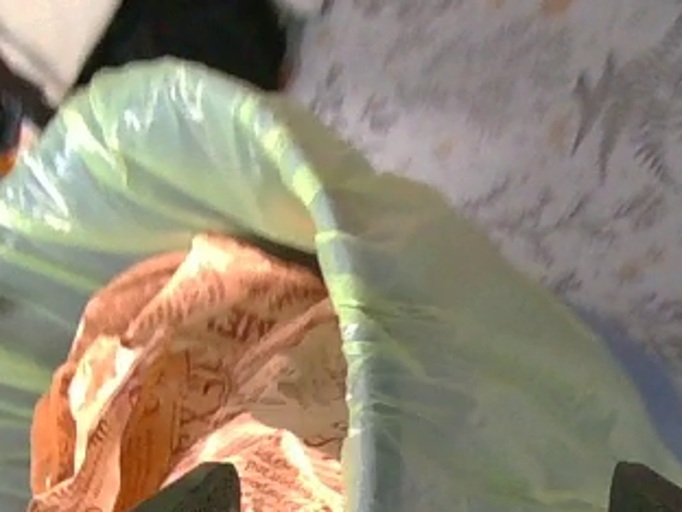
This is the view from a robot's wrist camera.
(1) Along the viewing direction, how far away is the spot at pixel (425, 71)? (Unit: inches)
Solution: 22.5 inches.
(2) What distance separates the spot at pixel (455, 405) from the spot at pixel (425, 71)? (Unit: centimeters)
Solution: 40.6 centimeters.
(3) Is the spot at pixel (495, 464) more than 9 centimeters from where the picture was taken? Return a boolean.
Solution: True
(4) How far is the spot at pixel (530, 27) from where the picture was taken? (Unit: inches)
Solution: 20.6 inches.
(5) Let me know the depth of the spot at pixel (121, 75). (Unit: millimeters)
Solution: 278 millimeters.
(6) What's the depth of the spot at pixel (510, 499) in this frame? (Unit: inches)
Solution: 8.0 inches.
